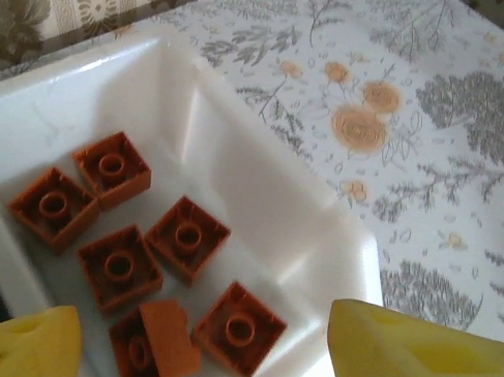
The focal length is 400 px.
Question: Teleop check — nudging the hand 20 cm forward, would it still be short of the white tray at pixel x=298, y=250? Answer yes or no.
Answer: no

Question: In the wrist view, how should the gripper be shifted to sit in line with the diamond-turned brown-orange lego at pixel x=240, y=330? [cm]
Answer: right 1.8 cm, down 7.0 cm

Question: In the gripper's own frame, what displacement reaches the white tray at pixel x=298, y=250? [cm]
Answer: right 4.3 cm, down 3.5 cm, forward 7.6 cm

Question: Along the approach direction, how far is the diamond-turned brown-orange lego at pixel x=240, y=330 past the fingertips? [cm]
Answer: about 6.3 cm

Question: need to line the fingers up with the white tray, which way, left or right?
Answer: right

